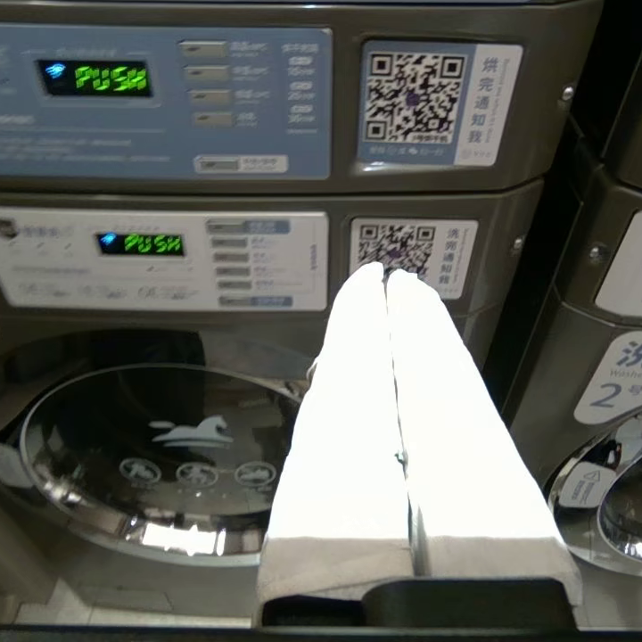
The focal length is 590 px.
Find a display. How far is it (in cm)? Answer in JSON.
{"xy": [70, 77], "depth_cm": 36.8}
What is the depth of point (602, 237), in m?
0.49
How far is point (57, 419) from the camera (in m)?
0.69
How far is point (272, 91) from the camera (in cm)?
37.4
